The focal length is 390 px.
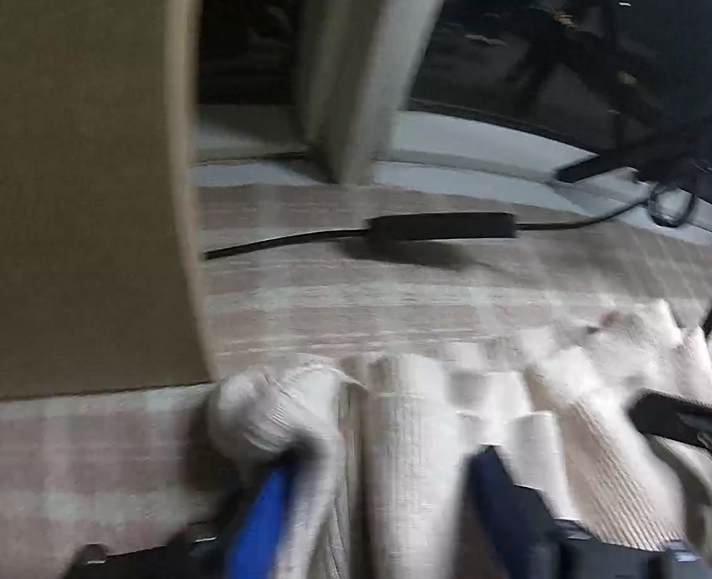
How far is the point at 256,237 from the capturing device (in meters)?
0.207

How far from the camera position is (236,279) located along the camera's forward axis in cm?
19.2

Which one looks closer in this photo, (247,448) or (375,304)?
(247,448)

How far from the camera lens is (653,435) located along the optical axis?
0.127 m

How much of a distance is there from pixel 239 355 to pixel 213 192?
0.102 metres

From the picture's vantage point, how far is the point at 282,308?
0.188 metres

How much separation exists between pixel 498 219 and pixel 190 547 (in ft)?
0.650

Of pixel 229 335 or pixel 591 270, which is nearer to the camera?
pixel 229 335

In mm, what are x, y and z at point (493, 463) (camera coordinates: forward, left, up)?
(91, -36, -45)

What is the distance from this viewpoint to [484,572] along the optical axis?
0.253ft

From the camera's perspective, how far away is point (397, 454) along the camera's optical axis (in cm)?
9.6

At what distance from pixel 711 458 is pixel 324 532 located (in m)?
0.176

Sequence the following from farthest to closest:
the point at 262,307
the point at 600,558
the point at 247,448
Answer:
the point at 262,307, the point at 247,448, the point at 600,558

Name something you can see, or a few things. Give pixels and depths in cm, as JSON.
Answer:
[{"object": "cream knit sweater", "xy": [423, 417], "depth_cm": 10.2}]

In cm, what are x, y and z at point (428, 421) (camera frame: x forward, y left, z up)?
(10.2, -2.0, -3.6)

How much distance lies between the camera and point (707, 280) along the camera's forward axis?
0.293 meters

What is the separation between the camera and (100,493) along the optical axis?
0.384 ft

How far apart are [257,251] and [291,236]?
0.020 m
